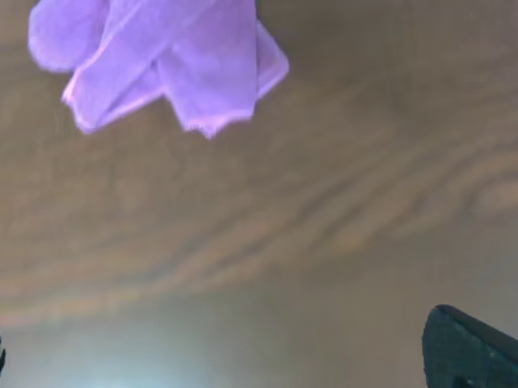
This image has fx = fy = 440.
How far must you still advance to be level with the cloth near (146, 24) in millimetres? Roughly is fine. Reply in plain English.

Along where the gripper points, the separation between its tips and the cloth is 257mm.

quick check: the cloth left or right of the tool tip
Reply in plain English.

Relative to the gripper, the cloth is on the left.

The cloth relative to the end effector axis, up/down, as seen from the wrist camera in millimetres? Roughly is fine. Reply in plain English.

In the gripper frame, the vertical correction needed to align with the cloth is 45mm up.

